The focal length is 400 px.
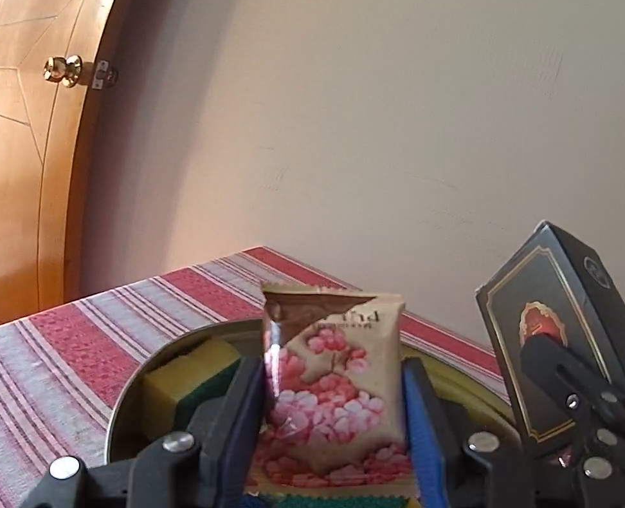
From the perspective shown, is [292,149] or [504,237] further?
[292,149]

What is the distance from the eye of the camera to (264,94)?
0.602m

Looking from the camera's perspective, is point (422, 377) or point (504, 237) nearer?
point (422, 377)

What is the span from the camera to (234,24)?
604 millimetres

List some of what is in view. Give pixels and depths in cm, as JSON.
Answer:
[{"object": "round metal tin", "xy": [130, 408], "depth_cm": 17.1}, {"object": "wooden door", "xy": [27, 118], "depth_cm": 67.5}, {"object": "pink-flowered snack packet", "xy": [333, 376], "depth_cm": 10.8}]

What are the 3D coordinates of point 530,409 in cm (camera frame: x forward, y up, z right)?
(13.3, -6.2, 8.8)

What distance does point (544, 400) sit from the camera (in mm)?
127

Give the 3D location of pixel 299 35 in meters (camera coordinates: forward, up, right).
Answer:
(0.559, 0.347, -0.023)

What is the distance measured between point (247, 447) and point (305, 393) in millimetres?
25

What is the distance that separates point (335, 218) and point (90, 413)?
44.4cm

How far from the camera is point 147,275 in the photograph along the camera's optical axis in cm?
77.7

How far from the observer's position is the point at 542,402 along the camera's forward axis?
0.420 feet

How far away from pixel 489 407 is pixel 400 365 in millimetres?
193

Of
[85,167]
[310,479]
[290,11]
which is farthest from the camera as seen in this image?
[85,167]

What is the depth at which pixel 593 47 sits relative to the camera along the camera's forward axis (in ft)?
1.255

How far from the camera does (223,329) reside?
25.2 cm

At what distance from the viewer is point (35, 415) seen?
190mm

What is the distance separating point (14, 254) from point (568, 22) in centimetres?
120.4
